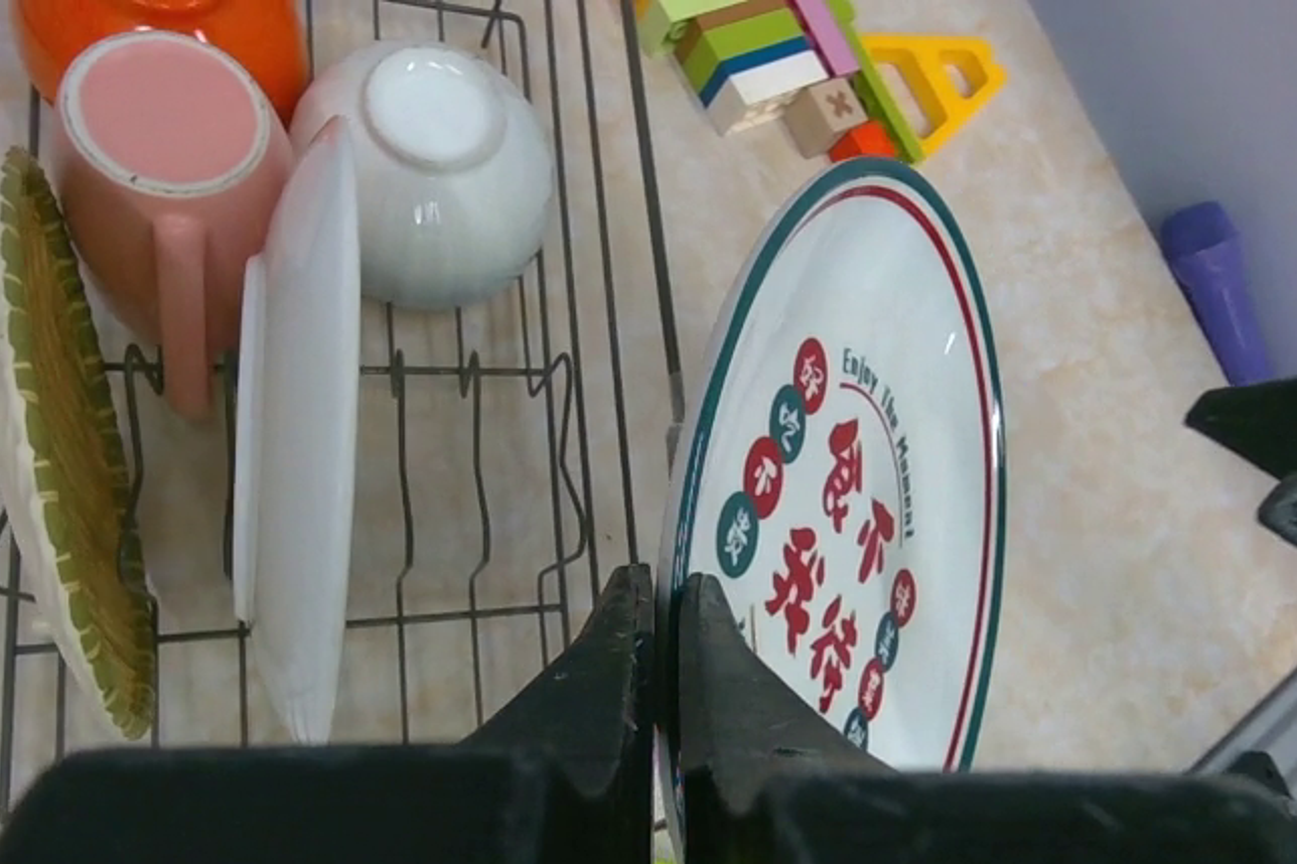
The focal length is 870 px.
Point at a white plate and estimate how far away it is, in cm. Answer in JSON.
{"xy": [293, 492], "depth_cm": 20.9}
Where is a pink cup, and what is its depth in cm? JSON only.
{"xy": [170, 141], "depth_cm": 26.6}
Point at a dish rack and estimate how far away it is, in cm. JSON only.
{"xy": [518, 391], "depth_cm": 42.6}
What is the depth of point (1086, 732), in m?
0.513
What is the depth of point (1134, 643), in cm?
54.2
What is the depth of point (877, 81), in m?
0.519
